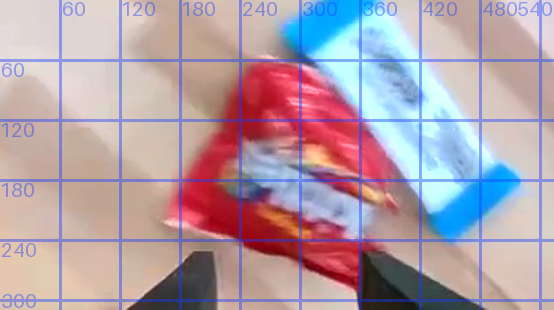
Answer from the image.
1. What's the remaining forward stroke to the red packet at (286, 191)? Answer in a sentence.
The forward distance from the fingertips along the approach axis to the red packet at (286, 191) is 2.7 inches.
